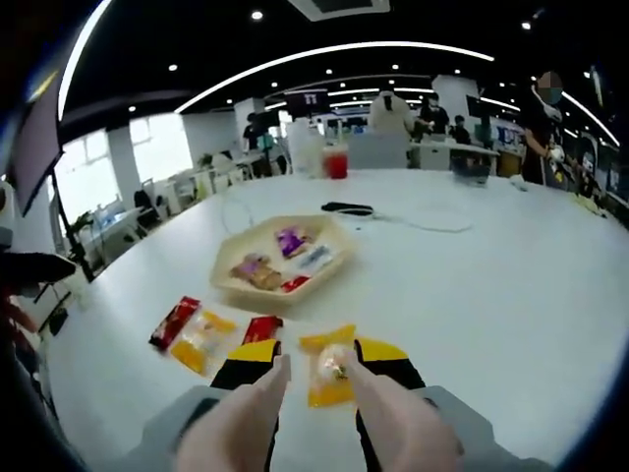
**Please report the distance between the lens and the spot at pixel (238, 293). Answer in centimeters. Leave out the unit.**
23.1

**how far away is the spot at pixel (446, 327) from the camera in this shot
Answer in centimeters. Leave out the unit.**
16.4

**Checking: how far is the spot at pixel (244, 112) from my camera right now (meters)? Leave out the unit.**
5.064

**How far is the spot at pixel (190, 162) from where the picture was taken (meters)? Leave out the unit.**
4.531

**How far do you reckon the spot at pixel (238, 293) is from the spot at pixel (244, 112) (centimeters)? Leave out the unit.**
662.8

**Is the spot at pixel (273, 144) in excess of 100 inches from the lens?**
Yes.

